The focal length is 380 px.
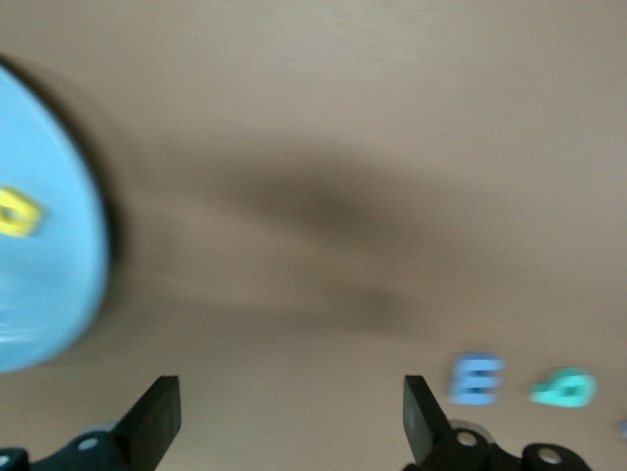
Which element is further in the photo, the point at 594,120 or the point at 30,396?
the point at 30,396

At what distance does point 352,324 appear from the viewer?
24.3cm

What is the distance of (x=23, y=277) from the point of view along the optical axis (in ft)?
0.749

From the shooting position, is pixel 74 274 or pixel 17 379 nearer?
pixel 74 274

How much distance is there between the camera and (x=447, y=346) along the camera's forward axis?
0.246m

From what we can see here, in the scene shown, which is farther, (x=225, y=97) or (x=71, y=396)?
(x=71, y=396)

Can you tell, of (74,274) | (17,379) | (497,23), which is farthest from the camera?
(17,379)

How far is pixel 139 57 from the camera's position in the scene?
0.194 m

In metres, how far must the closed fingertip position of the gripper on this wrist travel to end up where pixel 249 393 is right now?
0.116

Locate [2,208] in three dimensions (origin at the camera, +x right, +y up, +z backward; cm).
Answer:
(-17.7, 1.8, -21.2)

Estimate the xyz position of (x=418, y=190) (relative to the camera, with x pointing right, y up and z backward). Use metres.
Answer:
(0.057, 0.027, -0.213)

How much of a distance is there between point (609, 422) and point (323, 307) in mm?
218

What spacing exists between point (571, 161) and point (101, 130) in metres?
0.258

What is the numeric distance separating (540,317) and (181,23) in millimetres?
266

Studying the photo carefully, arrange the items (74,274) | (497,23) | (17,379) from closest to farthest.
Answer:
(497,23)
(74,274)
(17,379)

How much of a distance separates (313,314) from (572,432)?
206 millimetres

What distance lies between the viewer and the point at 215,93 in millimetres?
199

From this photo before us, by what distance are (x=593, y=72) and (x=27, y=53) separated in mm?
289

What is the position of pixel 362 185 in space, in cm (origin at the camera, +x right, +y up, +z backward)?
(2.6, 3.0, -21.3)

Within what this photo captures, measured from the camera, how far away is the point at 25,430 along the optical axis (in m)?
0.281

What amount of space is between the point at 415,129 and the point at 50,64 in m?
0.194

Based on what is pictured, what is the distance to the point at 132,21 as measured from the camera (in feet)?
0.620

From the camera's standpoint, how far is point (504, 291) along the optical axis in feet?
0.761

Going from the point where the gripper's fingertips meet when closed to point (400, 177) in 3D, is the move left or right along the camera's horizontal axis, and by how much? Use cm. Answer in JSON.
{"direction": "right", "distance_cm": 5.7}

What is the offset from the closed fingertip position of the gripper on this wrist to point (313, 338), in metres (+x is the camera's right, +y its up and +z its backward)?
(0.008, -0.002, -0.083)

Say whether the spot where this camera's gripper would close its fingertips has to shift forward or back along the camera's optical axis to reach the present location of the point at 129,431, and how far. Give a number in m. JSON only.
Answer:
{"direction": "back", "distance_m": 0.050}

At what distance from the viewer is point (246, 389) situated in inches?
10.35
